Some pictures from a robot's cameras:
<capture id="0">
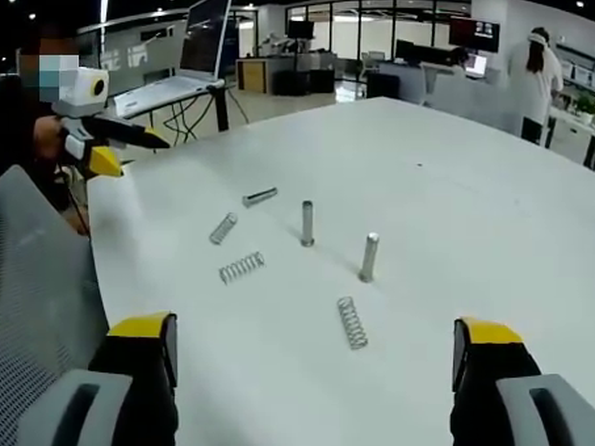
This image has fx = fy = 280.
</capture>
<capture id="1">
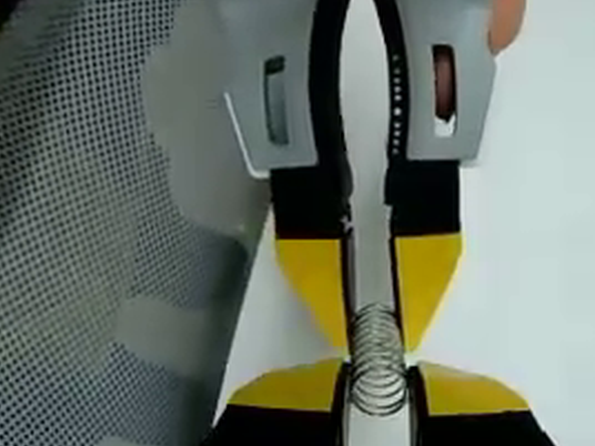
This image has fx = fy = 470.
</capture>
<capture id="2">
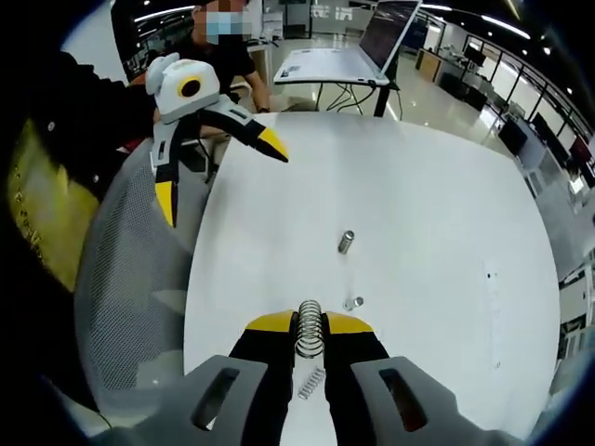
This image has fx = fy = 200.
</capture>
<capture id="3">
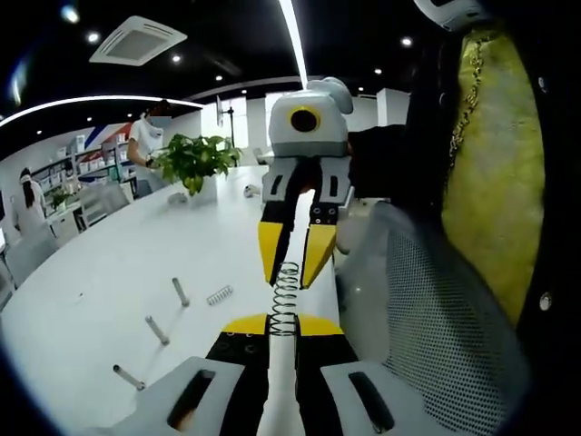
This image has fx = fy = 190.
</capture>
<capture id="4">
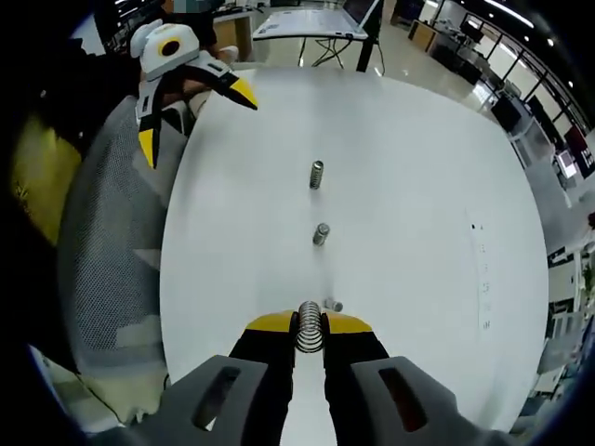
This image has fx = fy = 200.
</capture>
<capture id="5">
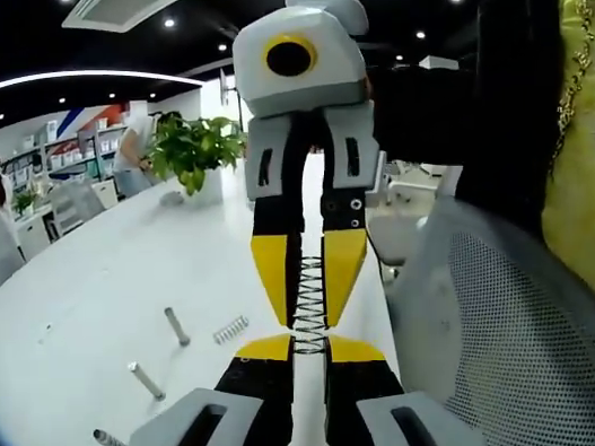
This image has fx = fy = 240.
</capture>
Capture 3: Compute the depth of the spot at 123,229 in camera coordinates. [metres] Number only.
0.6
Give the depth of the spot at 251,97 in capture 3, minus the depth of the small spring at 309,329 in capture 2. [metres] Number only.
4.5
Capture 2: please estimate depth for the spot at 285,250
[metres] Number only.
0.3
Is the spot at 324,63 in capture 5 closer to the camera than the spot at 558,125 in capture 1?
Yes
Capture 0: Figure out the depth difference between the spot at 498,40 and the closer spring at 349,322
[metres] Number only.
1.6
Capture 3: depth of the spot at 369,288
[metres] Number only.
0.3
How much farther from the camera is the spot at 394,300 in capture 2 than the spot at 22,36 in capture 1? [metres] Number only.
0.1
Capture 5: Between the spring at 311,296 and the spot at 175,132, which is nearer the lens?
spring at 311,296
